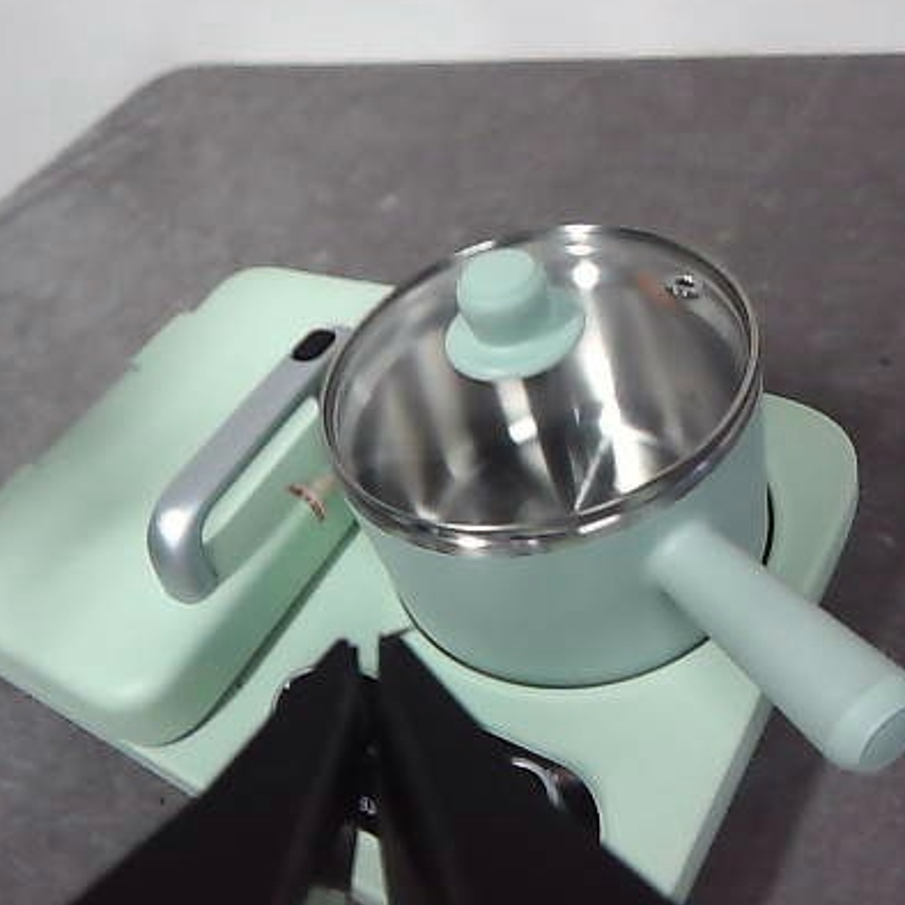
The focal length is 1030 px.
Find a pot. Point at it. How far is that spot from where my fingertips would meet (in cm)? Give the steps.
Where the fingertips would meet: at (371, 673), depth: about 12.3 cm
Pot: at (540, 421), depth: about 35.0 cm
Forward = object depth - fingertip depth = 35.0 - 12.3 = 22.7 cm
Right of the fingertips: about 5.9 cm
Down from the fingertips: about -3.1 cm
Total distance = sqrt(forward^2 + right^2 + down^2) = sqrt(22.7^2 + 5.9^2 + (-3.1)^2) = 23.7 cm
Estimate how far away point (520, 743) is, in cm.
36.6
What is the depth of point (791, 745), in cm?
39.1
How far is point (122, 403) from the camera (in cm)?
52.5
